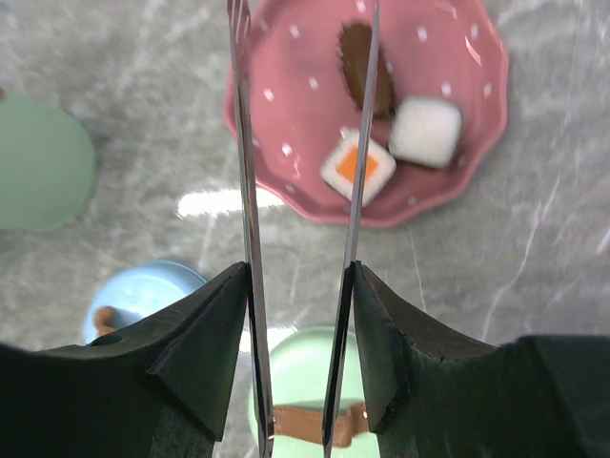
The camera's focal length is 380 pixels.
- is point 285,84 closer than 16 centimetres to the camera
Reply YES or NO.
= NO.
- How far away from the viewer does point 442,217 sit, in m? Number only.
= 0.270
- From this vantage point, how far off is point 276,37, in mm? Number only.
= 282
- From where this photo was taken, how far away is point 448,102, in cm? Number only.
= 24.2
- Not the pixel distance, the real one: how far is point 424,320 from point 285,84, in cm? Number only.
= 23.5
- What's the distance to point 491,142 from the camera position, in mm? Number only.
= 245
